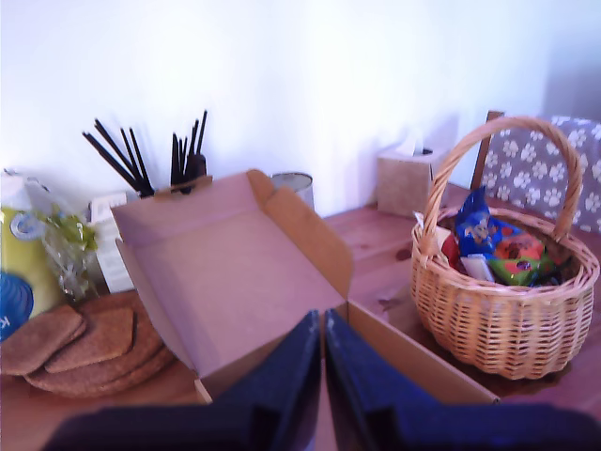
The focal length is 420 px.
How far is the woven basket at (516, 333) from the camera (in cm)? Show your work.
True size ≈ 26.9 cm
Edges: (505, 117), (505, 377)
Size in pixels = 377 − 117 = 260 px
Depth = focal length × true size / size in pixels = 420 × 26.9 / 260 = 43.5 cm
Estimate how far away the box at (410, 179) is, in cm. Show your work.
True size ≈ 12.0 cm
Edges: (408, 215), (412, 155)
Size in pixels = √((412 − 408)² + (215 − 155)²) = 60 px
Depth = focal length × true size / size in pixels = 420 × 12.0 / 60 = 84.0 cm
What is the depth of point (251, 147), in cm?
75.3
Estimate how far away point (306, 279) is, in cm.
52.0
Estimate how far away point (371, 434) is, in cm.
7.1
